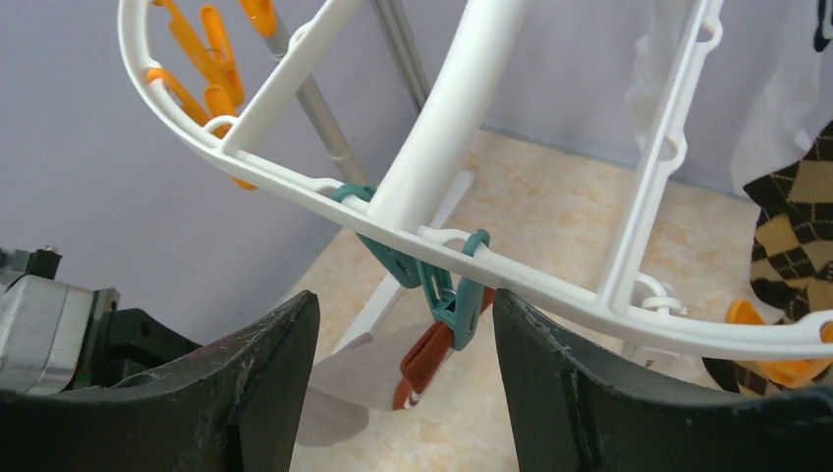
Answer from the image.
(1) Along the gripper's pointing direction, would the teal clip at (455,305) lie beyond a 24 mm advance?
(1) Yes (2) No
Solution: 2
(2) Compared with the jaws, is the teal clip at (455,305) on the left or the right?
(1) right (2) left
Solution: 1
